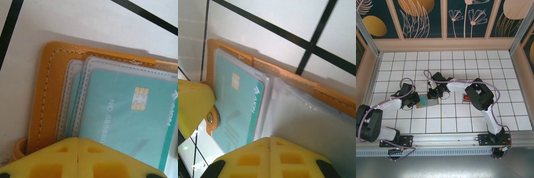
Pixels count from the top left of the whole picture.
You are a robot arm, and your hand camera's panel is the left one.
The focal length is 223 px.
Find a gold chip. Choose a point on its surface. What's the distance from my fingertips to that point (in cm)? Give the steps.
Where the fingertips would meet: pixel (78, 148), depth ≈ 9.4 cm
Gold chip: pixel (140, 99), depth ≈ 10.5 cm
Forward = object depth - fingertip depth = 10.5 - 9.4 = 1.1 cm
Right of the fingertips ≈ 2.9 cm
Down from the fingertips ≈ -2.0 cm
Distance = √(forward² + right² + down²) = √(1.1² + 2.9² + (-2.0)²) = 3.7 cm
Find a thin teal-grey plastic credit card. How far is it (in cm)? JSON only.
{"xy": [126, 117], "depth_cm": 10.3}
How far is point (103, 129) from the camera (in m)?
0.099
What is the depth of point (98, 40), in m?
0.101
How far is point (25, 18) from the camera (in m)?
0.086
